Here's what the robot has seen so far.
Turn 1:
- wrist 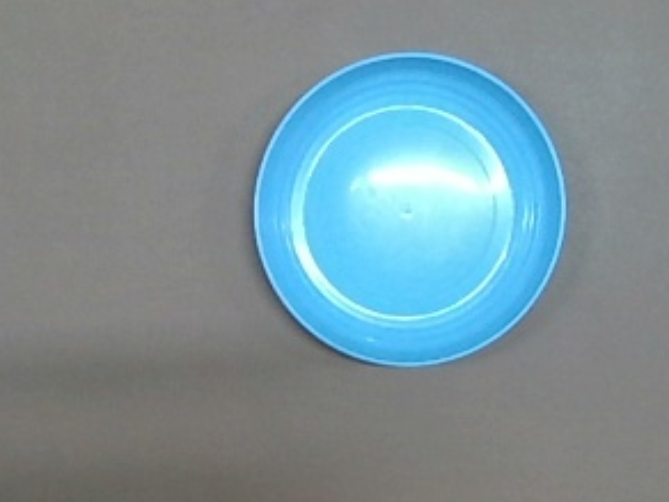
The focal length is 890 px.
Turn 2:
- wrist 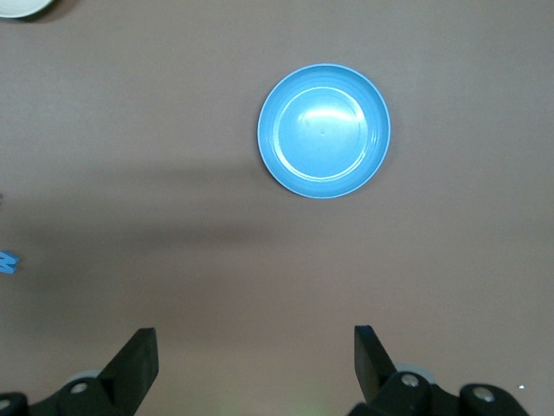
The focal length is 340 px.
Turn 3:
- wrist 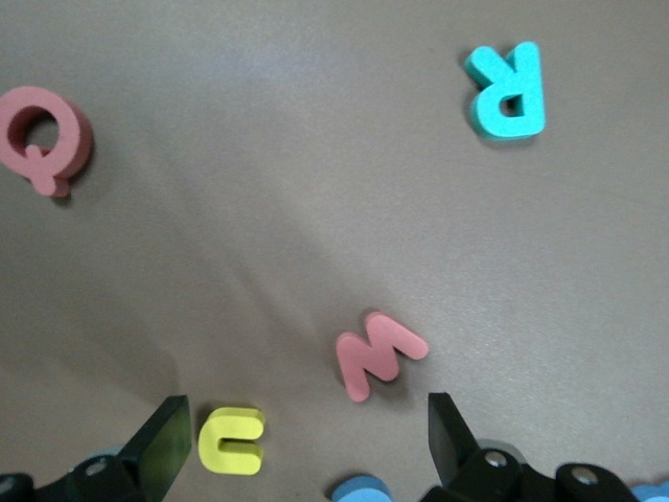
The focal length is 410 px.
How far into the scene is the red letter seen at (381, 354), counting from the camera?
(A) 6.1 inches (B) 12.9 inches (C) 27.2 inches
(A)
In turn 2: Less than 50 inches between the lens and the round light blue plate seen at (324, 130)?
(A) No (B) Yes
(B)
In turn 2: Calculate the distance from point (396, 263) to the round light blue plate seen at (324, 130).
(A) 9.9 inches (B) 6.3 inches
(A)
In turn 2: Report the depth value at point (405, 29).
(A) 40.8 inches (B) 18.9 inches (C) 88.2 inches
(B)
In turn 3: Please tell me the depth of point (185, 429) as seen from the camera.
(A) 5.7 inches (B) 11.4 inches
(A)
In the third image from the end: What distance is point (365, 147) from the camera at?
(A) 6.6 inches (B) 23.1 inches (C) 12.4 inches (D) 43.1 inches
(B)
